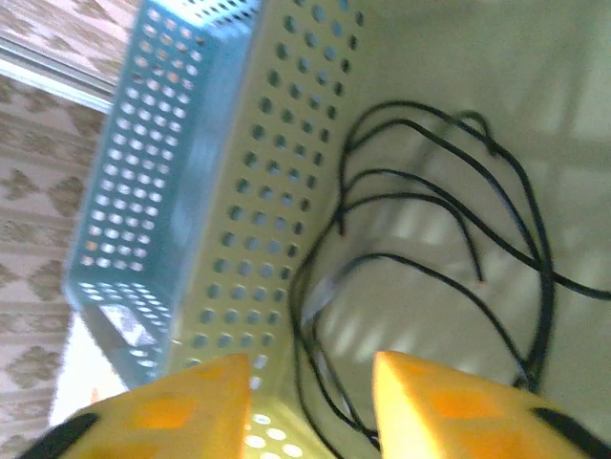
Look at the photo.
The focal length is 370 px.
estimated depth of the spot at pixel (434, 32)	21 cm.
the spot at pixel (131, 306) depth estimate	32 cm.
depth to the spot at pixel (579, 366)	14 cm.
